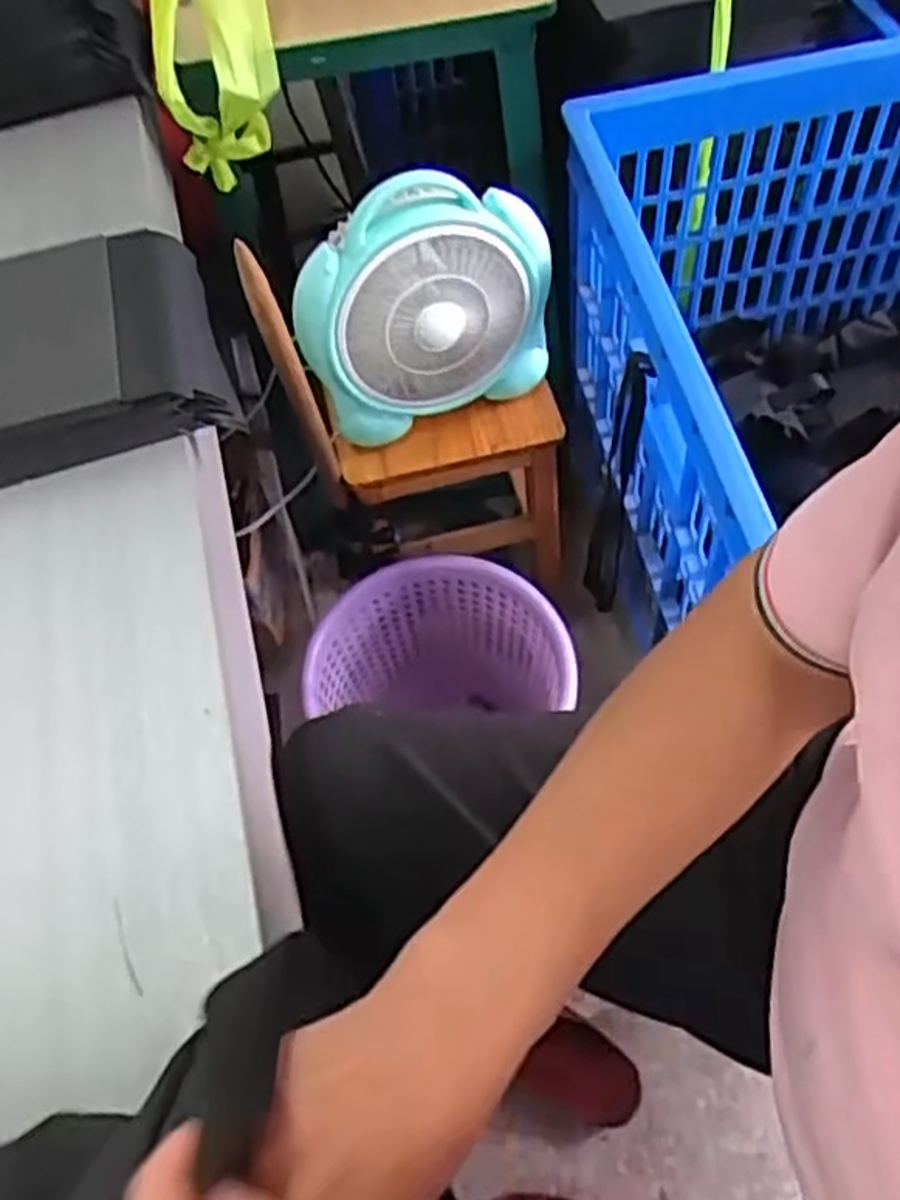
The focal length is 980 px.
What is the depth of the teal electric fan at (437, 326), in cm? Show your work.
Opposite edges: (397, 173), (397, 441)
Actual size ≈ 24.8 cm
Size in pixels = 441 − 173 = 268 px
Depth = focal length × actual size ÷ size in pixels = 980 × 24.8 ÷ 268 = 90.7 cm
